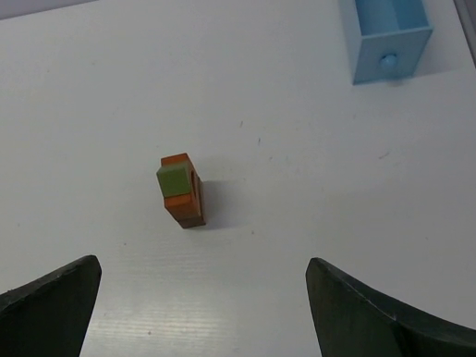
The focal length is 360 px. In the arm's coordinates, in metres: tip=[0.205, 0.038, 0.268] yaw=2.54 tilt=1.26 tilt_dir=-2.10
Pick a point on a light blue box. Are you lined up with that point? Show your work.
Light blue box: at (387, 37)
Going straight down, the gripper lands at: (265, 326)
Error right in the image ≈ 0.154 m
Error up in the image ≈ 0.293 m
Image right, in the arm's axes = (cos(yaw), sin(yaw)) = (cos(2.54), sin(2.54)) = (-0.824, 0.566)
Image up, in the arm's axes = (-sin(yaw), cos(yaw)) = (-0.566, -0.824)
Move = error right * image right + error up * image up = 0.154 * (-0.824, 0.566) + 0.293 * (-0.566, -0.824) = (-0.293, -0.154) m
Target = tip + move = (0.205, 0.038) + (-0.293, -0.154) = (-0.088, -0.116) m
Length of the move = sqrt((-0.293)^2 + (-0.154)^2) = 0.331 m
Lined up (within 0.02 m)? 0.331 >= 0.02, so no
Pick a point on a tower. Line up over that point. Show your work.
Tower: at (181, 191)
Going straight down, the gripper lands at: (265, 326)
Error right in the image ≈ -0.070 m
Error up in the image ≈ 0.124 m
Image right, in the arm's axes = (cos(yaw), sin(yaw)) = (cos(2.54), sin(2.54)) = (-0.824, 0.566)
Image up, in the arm's axes = (-sin(yaw), cos(yaw)) = (-0.566, -0.824)
Move = error right * image right + error up * image up = -0.070 * (-0.824, 0.566) + 0.124 * (-0.566, -0.824) = (-0.013, -0.142) m
Target = tip + move = (0.205, 0.038) + (-0.013, -0.142) = (0.192, -0.104) m
Length of the move = sqrt((-0.013)^2 + (-0.142)^2) = 0.143 m
Lined up before the move (within 0.02 m)? 0.143 >= 0.02, so no
